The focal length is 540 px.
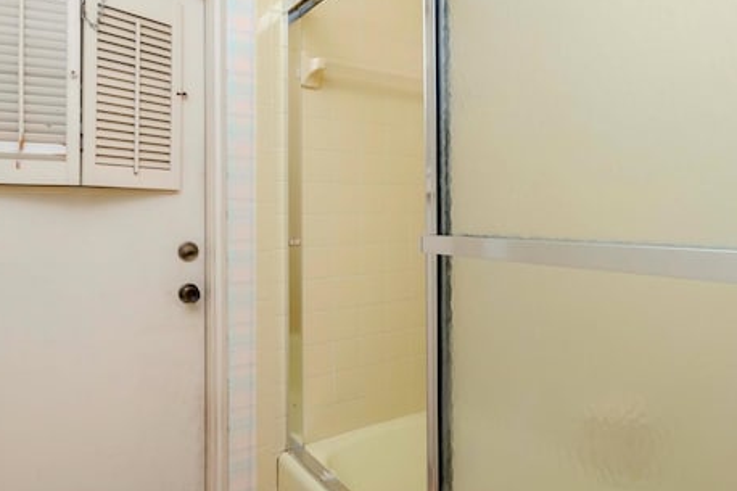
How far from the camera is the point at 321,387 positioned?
1712mm

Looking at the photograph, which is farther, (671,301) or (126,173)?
(126,173)

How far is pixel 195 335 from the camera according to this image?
163 centimetres

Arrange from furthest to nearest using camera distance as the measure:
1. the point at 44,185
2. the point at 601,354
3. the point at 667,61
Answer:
1. the point at 44,185
2. the point at 601,354
3. the point at 667,61

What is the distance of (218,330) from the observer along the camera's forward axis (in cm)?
158

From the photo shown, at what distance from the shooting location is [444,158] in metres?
1.05

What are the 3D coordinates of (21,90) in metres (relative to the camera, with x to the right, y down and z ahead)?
(-0.85, -0.38, 1.33)

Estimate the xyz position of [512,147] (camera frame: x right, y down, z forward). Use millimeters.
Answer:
(258, -176, 940)

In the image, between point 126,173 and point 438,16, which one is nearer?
point 438,16

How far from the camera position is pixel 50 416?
4.79ft

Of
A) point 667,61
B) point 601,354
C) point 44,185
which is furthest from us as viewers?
point 44,185

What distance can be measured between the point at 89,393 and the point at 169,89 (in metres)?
0.86

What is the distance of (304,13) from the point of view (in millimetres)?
1591

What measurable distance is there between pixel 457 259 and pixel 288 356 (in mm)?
809

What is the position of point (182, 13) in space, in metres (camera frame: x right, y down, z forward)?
(-0.54, -0.67, 1.54)

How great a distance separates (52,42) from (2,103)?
194mm

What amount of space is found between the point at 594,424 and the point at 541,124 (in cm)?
55

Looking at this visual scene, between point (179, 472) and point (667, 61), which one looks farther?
point (179, 472)

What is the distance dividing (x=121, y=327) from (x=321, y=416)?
64cm

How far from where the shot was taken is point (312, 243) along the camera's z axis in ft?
5.51

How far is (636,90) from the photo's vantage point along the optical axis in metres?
0.83

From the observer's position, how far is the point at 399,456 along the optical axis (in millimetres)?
1737

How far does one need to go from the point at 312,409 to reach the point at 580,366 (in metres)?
0.94
